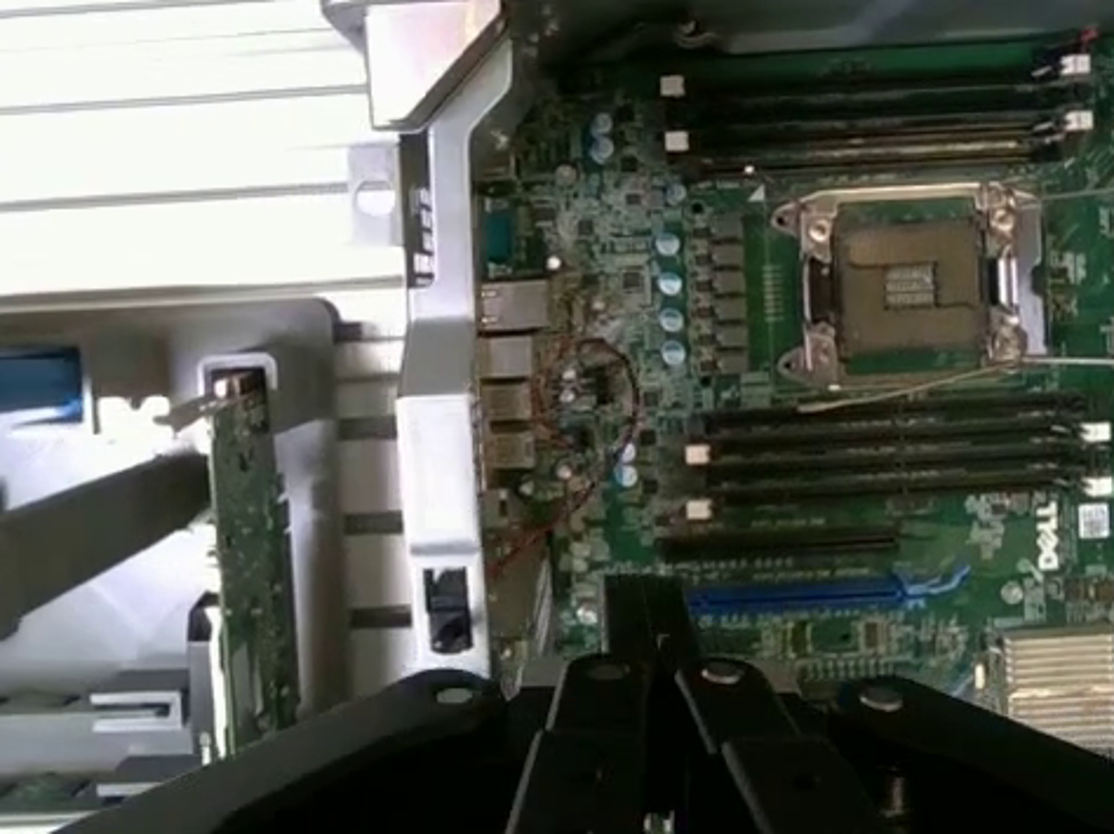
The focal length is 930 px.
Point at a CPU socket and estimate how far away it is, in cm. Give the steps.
Location: (917, 273)
Edge pixels: (803, 290), (1033, 277)
Apparent size = sqrt((1033 - 803)^2 + (290 - 277)^2) = 230 px
Actual size: about 8.4 cm
Depth = focal length * actual size / apparent size = 930 * 8.4 / 230 = 34.0 cm
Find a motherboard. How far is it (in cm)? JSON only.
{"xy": [849, 351], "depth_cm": 35.0}
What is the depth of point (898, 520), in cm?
35.4
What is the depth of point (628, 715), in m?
0.098
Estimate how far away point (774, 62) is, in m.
0.349
